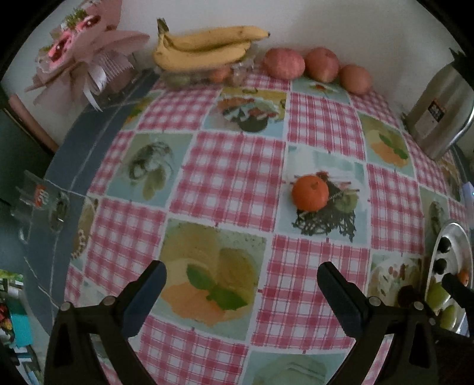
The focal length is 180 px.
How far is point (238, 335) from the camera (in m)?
0.15
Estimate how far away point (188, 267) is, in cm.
18.2
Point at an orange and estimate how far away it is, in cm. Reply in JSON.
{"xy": [310, 193], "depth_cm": 17.0}
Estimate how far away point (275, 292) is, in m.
0.17
